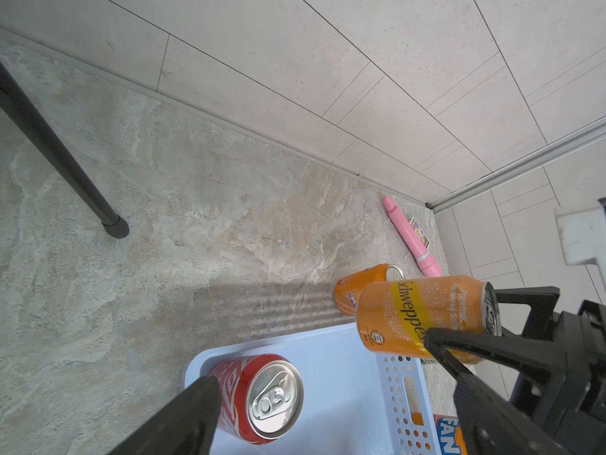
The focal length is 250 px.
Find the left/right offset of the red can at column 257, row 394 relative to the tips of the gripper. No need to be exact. 6 cm left.
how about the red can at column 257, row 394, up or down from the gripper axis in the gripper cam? Down.
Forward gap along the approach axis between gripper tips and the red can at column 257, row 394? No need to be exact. 6 cm.
